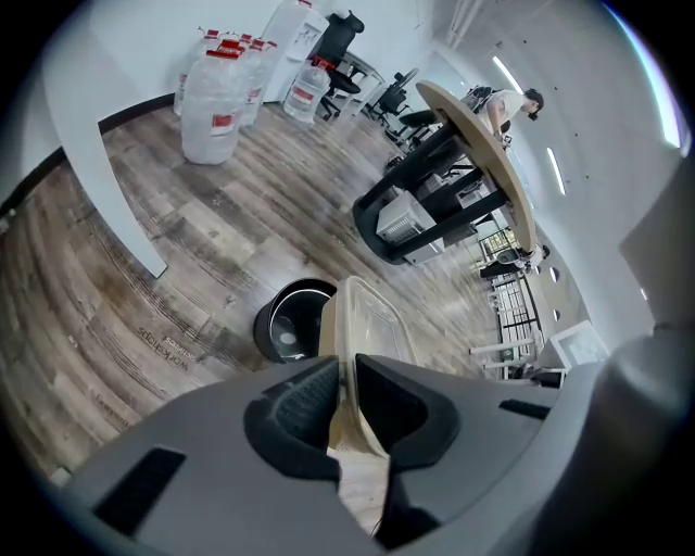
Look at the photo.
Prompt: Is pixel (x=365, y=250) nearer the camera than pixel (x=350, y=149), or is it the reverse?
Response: Pixel (x=365, y=250)

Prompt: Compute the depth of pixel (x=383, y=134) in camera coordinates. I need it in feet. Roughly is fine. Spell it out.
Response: Nine feet

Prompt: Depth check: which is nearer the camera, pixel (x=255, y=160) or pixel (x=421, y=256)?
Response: Pixel (x=255, y=160)

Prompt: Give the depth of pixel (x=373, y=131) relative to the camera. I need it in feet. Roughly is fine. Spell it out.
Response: Eight feet

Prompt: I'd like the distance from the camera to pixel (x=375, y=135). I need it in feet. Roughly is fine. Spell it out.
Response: Eight feet

